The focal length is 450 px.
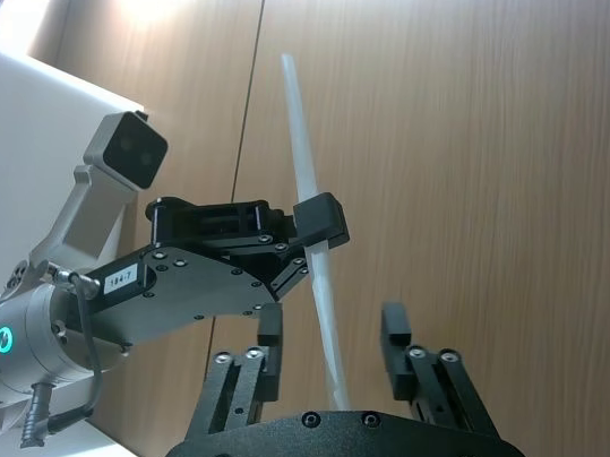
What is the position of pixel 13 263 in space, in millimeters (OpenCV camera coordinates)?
(-519, 61, 784)

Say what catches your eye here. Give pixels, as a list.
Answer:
- straw (295, 130)

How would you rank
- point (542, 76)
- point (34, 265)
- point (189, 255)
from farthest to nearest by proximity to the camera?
point (542, 76) > point (34, 265) > point (189, 255)

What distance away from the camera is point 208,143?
2.679 ft

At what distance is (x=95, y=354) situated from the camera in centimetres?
21.7

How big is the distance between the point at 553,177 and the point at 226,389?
0.42 meters

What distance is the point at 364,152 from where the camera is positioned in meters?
0.59

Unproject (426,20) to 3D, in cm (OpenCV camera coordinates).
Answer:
(15.6, -26.8, 56.4)

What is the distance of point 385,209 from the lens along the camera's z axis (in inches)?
22.14

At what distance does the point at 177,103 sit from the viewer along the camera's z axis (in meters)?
0.91

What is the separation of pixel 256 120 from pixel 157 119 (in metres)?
0.32

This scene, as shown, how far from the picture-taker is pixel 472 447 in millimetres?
107

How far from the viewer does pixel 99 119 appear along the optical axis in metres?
0.90

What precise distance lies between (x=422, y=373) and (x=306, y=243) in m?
0.07

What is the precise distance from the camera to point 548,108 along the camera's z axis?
45.6cm

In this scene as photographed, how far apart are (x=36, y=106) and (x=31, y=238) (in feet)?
0.79

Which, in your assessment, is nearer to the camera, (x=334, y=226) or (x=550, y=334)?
(x=334, y=226)

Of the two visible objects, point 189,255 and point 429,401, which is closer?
point 429,401
